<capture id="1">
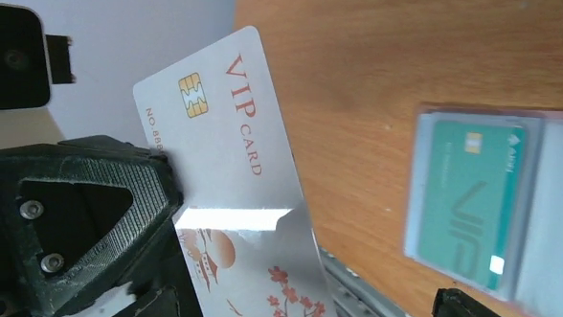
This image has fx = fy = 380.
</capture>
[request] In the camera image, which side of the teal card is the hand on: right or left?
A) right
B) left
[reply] B)
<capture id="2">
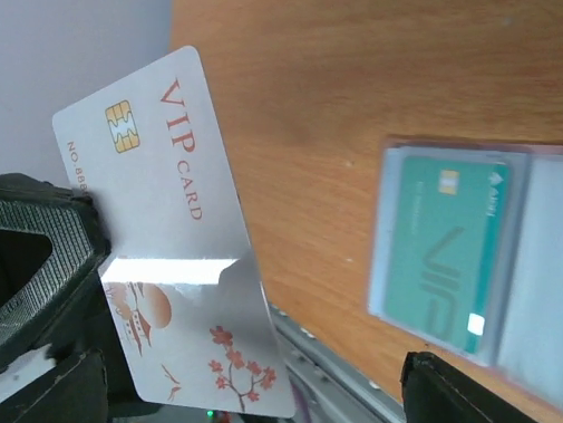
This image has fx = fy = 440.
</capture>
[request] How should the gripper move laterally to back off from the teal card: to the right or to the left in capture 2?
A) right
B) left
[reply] B)
